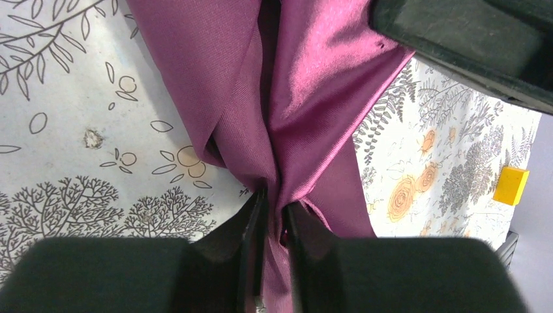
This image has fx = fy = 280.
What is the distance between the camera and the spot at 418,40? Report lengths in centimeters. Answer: Around 9.9 centimeters
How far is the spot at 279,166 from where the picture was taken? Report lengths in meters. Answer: Around 0.131 meters
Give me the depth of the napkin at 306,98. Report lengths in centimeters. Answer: Around 12.5 centimeters
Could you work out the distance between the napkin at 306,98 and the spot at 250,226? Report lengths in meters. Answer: Around 0.062 meters
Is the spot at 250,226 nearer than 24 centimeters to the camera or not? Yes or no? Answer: Yes
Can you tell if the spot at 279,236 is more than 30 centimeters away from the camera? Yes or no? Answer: No
